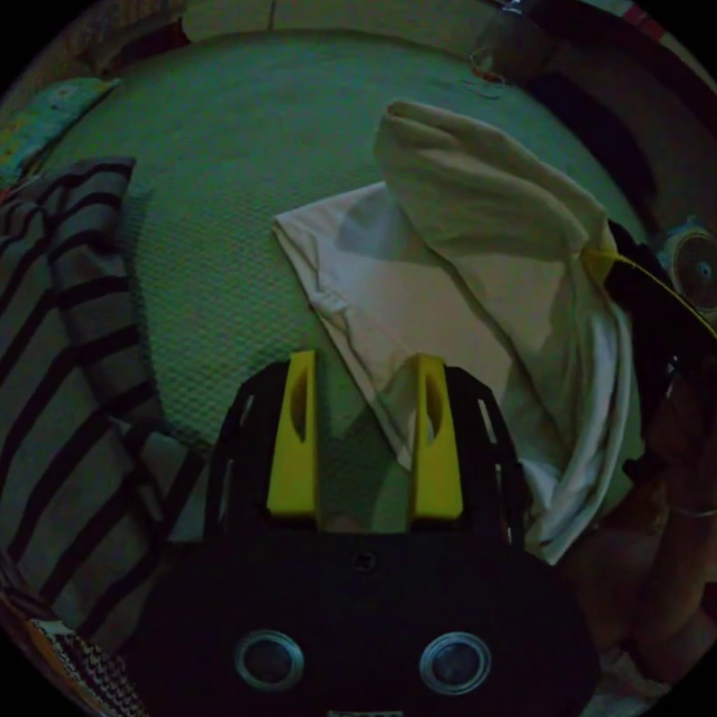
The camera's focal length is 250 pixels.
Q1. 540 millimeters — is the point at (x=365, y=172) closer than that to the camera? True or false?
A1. true

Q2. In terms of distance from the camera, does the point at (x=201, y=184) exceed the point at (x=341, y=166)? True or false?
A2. false

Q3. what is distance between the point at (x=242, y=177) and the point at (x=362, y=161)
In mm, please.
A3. 173

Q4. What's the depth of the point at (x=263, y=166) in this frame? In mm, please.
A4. 261

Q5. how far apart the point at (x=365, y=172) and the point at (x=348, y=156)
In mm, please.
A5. 44

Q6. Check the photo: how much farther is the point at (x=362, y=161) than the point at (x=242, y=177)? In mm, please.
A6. 60

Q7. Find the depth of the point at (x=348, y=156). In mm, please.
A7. 306

